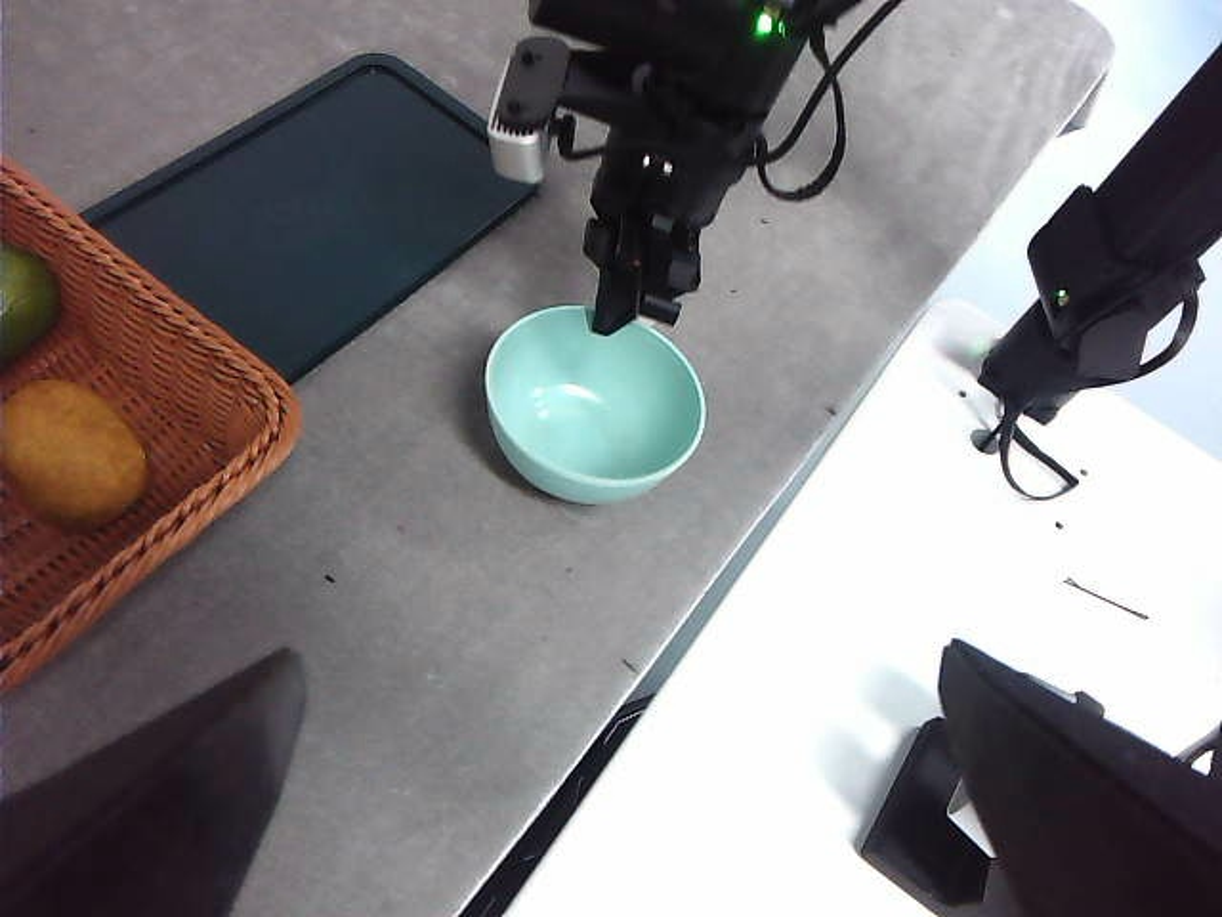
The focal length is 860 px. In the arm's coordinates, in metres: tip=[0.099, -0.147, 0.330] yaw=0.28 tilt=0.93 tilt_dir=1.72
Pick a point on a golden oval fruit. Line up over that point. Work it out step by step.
Golden oval fruit: pixel (67, 447)
Going straight down, the gripper lands at: (515, 901)
Offset right in the picture: about -0.211 m
Offset up in the picture: about 0.171 m
Picture right, in the arm's axes = (cos(yaw), sin(yaw)) = (cos(0.28), sin(0.28)) = (0.961, 0.276)
Picture up, in the arm's axes = (-sin(yaw), cos(yaw)) = (-0.276, 0.961)
Move = offset right * picture right + offset up * picture up = -0.211 * (0.961, 0.276) + 0.171 * (-0.276, 0.961) = (-0.250, 0.106) m
New position = tip + move = (0.099, -0.147) + (-0.250, 0.106) = (-0.151, -0.041) m
Length of the move = sqrt((-0.250)^2 + 0.106^2) = 0.272 m
Lined up before the move (within 0.02 m)? 0.272 >= 0.02, so no
